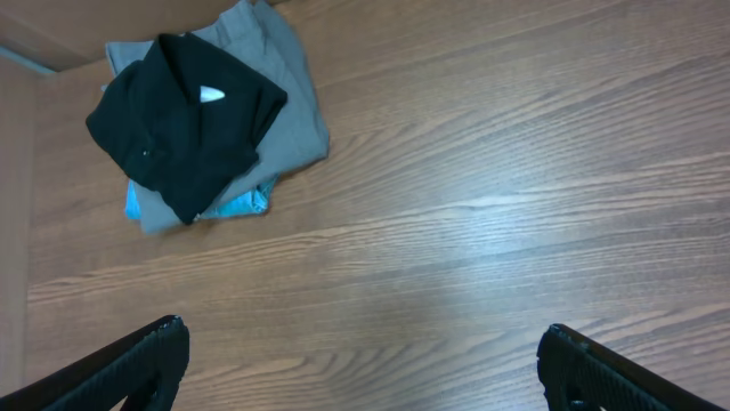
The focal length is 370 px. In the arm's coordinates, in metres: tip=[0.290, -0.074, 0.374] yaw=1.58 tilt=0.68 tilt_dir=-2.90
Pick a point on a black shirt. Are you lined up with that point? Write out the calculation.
Black shirt: at (184, 127)
Going straight down, the gripper lands at: (421, 295)
Offset right in the picture ~ -0.281 m
Offset up in the picture ~ 0.199 m
Picture right, in the arm's axes = (cos(yaw), sin(yaw)) = (cos(1.58), sin(1.58)) = (-0.009, 1.000)
Picture up, in the arm's axes = (-sin(yaw), cos(yaw)) = (-1.000, -0.009)
Move = offset right * picture right + offset up * picture up = -0.281 * (-0.009, 1.000) + 0.199 * (-1.000, -0.009) = (-0.196, -0.283) m
Goal = tip + move = (0.290, -0.074) + (-0.196, -0.283) = (0.094, -0.357) m
Distance to move = sqrt((-0.196)**2 + (-0.283)**2) = 0.344 m
Lined up (within 0.02 m)? 0.344 >= 0.02, so no
